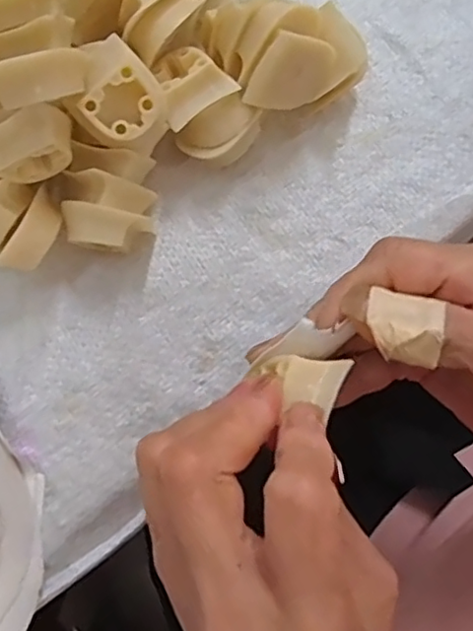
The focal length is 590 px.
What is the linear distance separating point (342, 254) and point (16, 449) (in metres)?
0.185

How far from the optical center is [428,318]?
0.654 ft

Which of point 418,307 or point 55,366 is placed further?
point 55,366

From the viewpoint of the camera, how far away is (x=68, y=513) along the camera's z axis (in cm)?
28.9

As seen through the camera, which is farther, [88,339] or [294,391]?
[88,339]

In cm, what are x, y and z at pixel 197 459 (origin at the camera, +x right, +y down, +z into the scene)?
(-1.2, 3.8, 17.6)

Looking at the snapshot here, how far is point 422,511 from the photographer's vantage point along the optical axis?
0.359 m

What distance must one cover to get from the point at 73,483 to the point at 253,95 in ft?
0.658

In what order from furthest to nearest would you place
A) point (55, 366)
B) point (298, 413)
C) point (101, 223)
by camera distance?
point (55, 366) → point (101, 223) → point (298, 413)

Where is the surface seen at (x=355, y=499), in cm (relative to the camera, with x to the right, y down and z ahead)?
(6.5, 9.8, 36.6)

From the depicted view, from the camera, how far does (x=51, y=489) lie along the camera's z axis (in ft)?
0.946

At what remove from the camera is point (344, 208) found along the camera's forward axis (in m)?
0.312

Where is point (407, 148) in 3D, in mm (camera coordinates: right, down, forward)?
(93, -92, 317)

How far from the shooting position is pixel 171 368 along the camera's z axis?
296mm

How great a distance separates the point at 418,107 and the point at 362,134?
3.6 cm

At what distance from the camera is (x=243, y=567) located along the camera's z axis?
17.9 cm

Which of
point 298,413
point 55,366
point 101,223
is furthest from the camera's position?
point 55,366

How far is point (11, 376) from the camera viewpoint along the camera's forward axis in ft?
0.950

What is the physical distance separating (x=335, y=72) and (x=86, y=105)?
12.5cm

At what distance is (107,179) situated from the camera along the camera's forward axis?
10.20 inches

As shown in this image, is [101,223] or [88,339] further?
[88,339]

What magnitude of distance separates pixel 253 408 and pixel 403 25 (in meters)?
0.252

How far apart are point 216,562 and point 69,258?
17.4cm
